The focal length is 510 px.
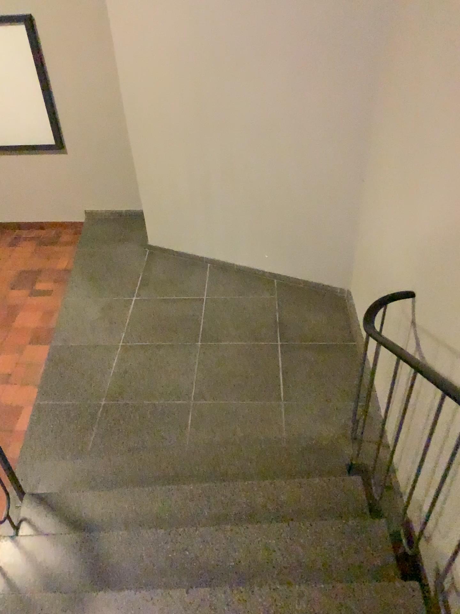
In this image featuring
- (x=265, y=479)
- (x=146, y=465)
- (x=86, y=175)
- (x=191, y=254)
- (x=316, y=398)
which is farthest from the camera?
(x=86, y=175)

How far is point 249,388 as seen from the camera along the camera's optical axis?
334cm

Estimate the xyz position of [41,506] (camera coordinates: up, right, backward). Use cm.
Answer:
(-96, -88, -238)

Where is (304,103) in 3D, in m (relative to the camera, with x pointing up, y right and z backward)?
(1.28, 0.49, -3.31)

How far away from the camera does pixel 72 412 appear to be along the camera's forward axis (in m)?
3.24

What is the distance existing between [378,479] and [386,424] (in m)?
0.30

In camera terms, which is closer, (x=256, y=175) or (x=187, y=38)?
(x=187, y=38)

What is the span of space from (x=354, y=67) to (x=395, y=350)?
5.96ft

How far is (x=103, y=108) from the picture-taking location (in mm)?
4570

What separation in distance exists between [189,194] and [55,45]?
66.7 inches

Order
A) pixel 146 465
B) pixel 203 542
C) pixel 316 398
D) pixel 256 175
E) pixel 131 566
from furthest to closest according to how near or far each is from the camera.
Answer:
pixel 256 175 → pixel 316 398 → pixel 146 465 → pixel 203 542 → pixel 131 566

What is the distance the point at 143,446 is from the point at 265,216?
1972mm

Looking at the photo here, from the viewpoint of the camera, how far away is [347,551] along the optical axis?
2.00m

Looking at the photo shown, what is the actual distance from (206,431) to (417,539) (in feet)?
4.71

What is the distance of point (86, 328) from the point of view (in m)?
3.85

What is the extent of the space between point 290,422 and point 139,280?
1894 mm

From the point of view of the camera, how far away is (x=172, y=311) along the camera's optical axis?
3.98m

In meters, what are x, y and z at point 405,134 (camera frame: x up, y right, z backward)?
(0.81, 0.86, -2.49)

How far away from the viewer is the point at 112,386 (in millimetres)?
3406

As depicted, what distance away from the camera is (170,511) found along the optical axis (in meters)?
2.30

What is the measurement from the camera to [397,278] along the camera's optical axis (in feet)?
8.61

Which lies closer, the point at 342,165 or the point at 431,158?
the point at 431,158

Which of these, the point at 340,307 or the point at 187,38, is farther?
the point at 340,307
